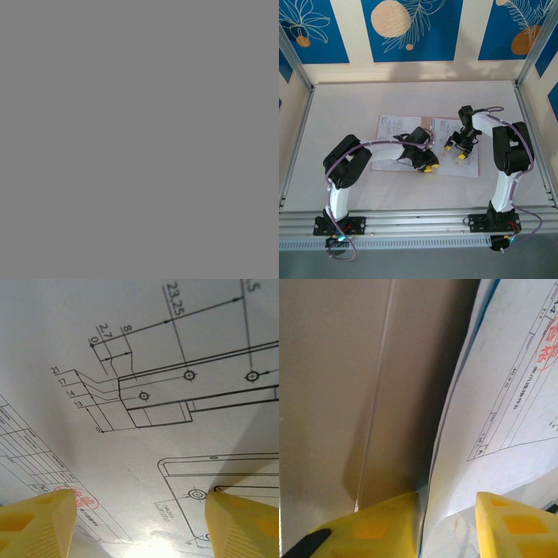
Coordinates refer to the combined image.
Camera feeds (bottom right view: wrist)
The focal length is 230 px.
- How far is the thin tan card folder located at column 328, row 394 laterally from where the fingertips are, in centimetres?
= left by 2.7
